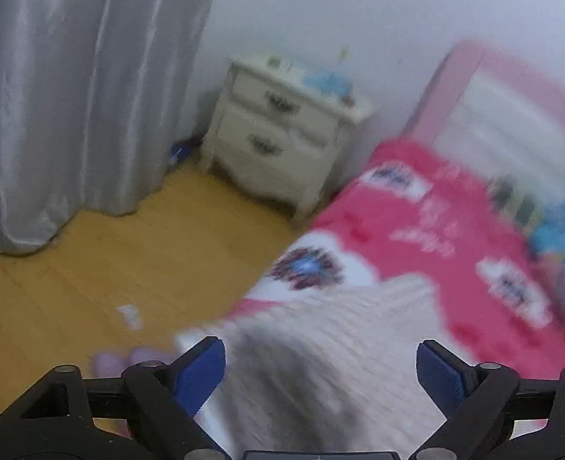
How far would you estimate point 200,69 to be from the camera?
146.3 cm

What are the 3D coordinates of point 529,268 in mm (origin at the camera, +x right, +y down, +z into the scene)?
(718, 107, 975)

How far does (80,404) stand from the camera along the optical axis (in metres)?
0.073

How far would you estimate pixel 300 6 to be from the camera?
1.421 metres

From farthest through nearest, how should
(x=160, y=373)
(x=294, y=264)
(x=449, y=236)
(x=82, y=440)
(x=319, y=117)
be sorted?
1. (x=319, y=117)
2. (x=449, y=236)
3. (x=294, y=264)
4. (x=160, y=373)
5. (x=82, y=440)

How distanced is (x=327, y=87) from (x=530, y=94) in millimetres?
801

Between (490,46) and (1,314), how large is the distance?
1.847 meters

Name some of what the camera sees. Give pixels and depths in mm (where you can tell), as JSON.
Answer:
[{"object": "wooden floor", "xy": [74, 275], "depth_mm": 1021}, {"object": "bed", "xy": [451, 234], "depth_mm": 959}, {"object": "cream ribbed knit garment", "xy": [362, 328]}]

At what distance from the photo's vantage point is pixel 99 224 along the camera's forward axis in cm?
121.7

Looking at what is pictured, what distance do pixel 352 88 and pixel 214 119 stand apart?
57.6cm

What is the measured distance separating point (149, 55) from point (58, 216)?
56.5 centimetres

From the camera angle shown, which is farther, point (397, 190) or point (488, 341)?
point (397, 190)

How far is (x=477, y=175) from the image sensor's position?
1394 millimetres

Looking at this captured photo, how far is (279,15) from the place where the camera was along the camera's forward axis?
1.450 metres

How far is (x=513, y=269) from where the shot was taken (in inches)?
36.96

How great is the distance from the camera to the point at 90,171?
1.141 m

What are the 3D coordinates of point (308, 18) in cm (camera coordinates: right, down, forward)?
(8.6, -87.2, 143.9)

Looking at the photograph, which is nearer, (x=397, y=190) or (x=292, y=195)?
(x=397, y=190)
